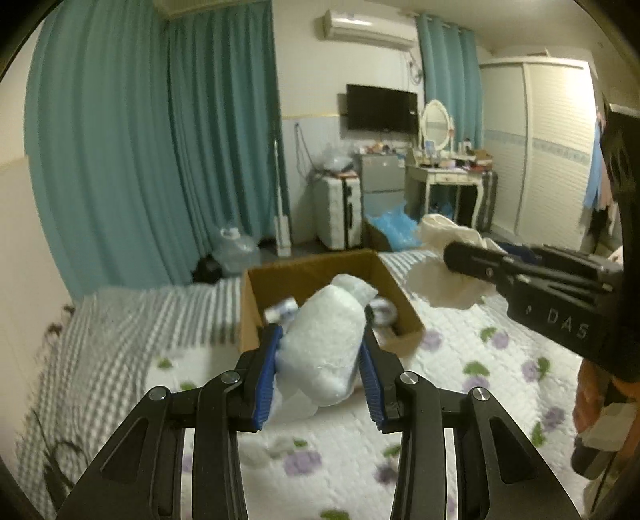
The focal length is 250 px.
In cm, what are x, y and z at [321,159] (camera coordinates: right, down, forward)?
(4.5, -89.5, 191.2)

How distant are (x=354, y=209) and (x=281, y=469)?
5.675ft

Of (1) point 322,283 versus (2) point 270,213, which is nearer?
(1) point 322,283

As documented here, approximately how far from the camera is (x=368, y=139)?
74.29 inches

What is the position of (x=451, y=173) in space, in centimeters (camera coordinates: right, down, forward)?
(116.1, -80.9, 177.7)

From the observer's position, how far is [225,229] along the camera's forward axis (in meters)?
1.463

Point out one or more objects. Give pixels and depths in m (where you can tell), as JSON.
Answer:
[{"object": "grey striped blanket", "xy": [160, 316], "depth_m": 0.393}, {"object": "dressing table", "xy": [444, 180], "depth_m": 1.795}, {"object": "suitcase", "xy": [336, 212], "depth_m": 1.760}, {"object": "water jug", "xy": [236, 248]}, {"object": "open cardboard box", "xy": [316, 268], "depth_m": 0.385}, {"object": "flowered white quilt", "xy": [460, 352], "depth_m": 0.311}]

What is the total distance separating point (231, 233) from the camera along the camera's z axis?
1.445 meters

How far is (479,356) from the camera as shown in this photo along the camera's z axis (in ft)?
0.976

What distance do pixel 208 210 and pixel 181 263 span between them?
0.561 meters

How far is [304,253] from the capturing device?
2.021 metres

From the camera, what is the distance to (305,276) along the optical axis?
15.21 inches

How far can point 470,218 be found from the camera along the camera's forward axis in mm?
2137

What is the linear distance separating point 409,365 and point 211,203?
1991 millimetres

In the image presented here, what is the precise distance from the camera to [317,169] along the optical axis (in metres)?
1.933

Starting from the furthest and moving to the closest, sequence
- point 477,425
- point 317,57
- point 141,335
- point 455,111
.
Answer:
1. point 455,111
2. point 317,57
3. point 141,335
4. point 477,425

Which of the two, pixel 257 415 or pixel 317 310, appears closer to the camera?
pixel 257 415

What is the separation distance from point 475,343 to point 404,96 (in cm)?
222.0
